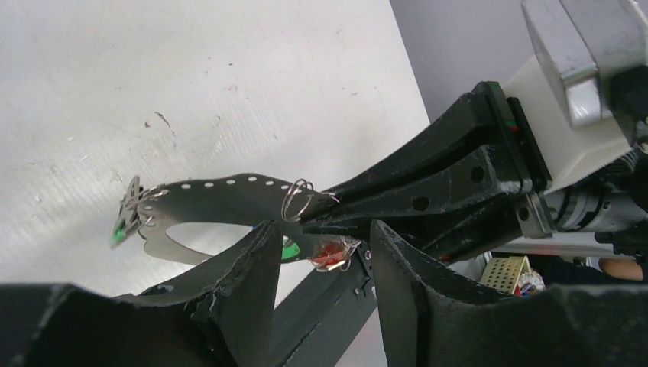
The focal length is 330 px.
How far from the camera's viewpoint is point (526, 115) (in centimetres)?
15.1

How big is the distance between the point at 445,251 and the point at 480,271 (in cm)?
67.1

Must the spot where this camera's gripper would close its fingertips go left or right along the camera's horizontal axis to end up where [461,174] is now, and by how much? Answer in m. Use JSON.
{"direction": "right", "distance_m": 0.062}

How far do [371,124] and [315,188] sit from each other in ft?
0.555

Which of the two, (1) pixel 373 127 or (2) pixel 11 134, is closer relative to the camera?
(2) pixel 11 134

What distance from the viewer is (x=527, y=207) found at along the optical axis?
0.467 ft

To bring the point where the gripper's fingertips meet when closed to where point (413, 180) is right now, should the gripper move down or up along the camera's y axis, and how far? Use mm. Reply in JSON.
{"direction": "up", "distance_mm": 21}

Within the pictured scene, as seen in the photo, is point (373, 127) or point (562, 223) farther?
point (373, 127)

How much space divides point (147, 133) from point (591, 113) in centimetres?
31.6

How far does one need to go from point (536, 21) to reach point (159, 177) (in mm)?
299

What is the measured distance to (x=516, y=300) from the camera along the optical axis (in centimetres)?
4.0

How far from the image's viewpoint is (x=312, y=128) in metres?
0.443

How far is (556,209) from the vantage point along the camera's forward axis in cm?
17.8

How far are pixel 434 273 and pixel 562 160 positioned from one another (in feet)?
0.297

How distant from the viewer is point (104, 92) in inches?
10.94

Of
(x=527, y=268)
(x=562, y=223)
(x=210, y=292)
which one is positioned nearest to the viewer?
(x=210, y=292)

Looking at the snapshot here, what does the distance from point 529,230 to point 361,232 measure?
3.60 inches

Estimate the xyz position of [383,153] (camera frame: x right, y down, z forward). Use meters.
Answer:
(0.091, -0.055, 0.550)

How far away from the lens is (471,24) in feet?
1.986

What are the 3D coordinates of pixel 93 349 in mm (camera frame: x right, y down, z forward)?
(-27, 18, 37)

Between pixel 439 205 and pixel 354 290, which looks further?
pixel 354 290

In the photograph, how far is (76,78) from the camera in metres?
0.266

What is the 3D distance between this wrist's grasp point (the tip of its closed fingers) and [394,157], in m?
0.061

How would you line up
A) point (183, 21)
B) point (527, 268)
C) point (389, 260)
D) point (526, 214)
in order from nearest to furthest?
point (389, 260)
point (526, 214)
point (183, 21)
point (527, 268)

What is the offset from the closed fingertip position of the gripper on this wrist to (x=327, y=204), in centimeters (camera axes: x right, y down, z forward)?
(0.1, -0.8, 4.9)

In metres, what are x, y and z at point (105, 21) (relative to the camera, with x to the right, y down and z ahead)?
(-0.194, -0.144, 0.284)

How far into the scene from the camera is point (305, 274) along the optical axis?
1.348 ft
